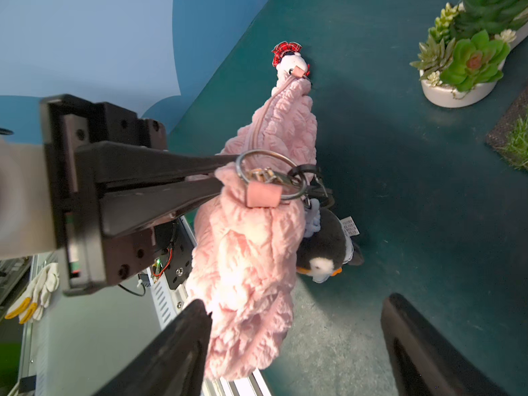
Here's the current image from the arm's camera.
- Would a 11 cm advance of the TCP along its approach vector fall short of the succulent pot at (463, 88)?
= yes
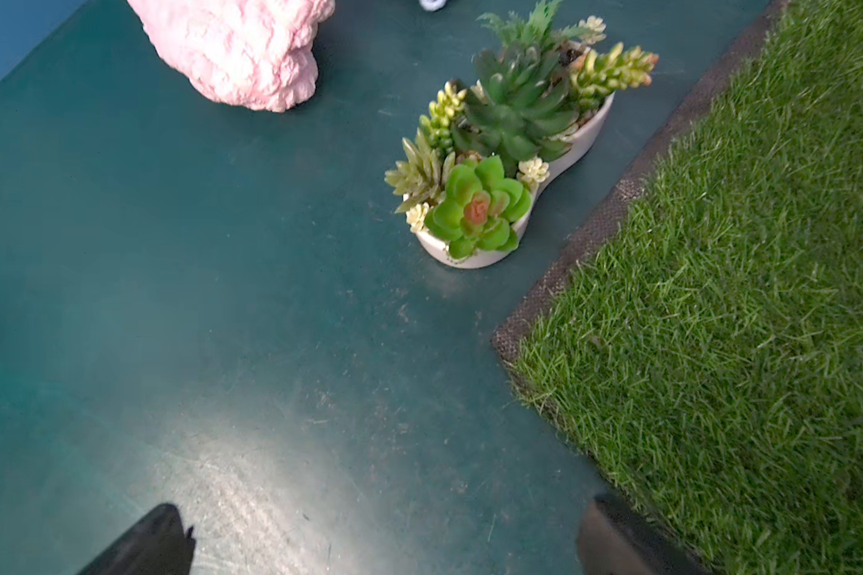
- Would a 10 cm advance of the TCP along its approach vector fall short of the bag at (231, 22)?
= yes
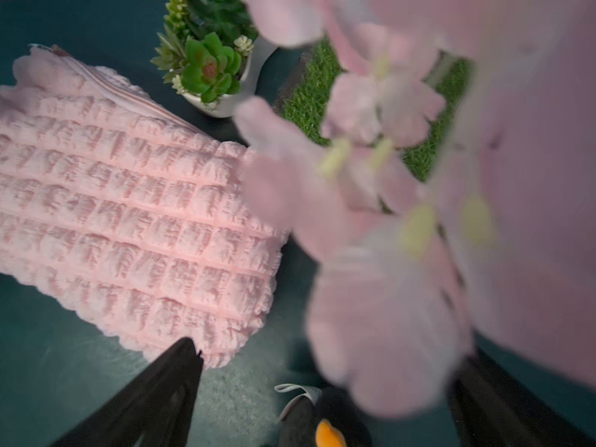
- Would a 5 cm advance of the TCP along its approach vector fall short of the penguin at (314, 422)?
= no
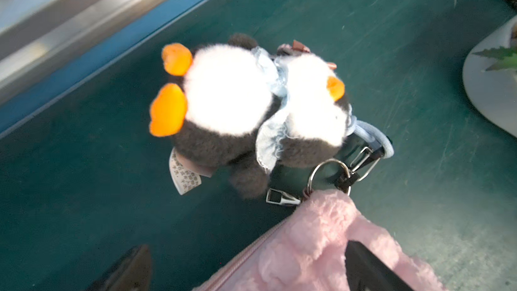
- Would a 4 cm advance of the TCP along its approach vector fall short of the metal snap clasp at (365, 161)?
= yes
